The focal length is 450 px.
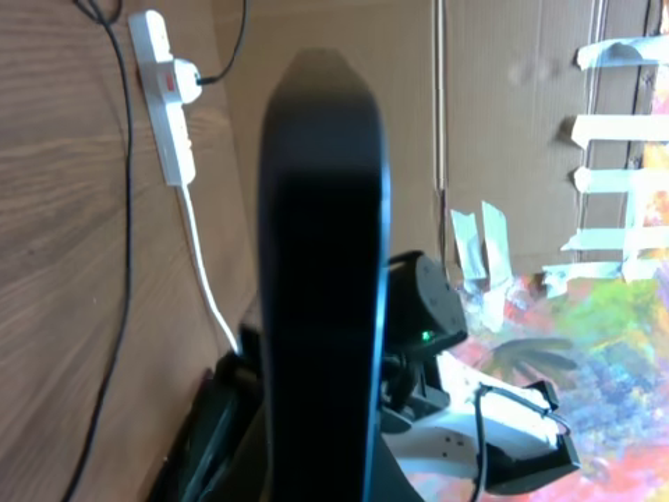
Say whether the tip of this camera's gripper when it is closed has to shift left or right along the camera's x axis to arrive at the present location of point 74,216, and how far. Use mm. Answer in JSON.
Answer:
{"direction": "left", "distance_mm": 222}

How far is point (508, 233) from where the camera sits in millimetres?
1038

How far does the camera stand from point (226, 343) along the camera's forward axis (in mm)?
779

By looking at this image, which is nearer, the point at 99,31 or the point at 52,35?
the point at 52,35

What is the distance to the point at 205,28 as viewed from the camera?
0.82 meters

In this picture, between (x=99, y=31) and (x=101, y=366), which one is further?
(x=99, y=31)

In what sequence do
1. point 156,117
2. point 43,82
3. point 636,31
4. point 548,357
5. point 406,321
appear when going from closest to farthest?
point 406,321, point 43,82, point 156,117, point 636,31, point 548,357

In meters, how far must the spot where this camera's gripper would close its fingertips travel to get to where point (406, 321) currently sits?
0.21

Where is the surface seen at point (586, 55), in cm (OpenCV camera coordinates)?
(49.7, -38.8, 90.2)

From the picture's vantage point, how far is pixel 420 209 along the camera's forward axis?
101.8cm

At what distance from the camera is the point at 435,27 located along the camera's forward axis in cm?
88.3

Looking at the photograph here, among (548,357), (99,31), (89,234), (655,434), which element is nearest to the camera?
(89,234)

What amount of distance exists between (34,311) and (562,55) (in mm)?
985

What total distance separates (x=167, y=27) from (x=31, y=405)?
1.752 ft

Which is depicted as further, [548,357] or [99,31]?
[548,357]

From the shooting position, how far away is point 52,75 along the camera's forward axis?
370 mm

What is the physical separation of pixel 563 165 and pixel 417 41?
1.349 ft

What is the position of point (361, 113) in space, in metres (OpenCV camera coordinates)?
(0.003, -0.016, 0.053)

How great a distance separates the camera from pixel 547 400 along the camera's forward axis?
1.627 feet

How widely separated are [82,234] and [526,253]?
3.077 feet

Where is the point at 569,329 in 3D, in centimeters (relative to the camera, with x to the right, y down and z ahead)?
(58.3, 19.6, 113.4)

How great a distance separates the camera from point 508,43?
0.89 meters

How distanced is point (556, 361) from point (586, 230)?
356mm

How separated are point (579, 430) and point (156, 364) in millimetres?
1201

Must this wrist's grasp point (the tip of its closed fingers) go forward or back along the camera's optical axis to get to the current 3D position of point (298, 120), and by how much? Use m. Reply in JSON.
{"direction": "back", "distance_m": 0.044}

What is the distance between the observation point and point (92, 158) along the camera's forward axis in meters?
0.42

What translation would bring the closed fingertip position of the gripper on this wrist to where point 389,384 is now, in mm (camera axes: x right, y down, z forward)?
(45, 69, 256)
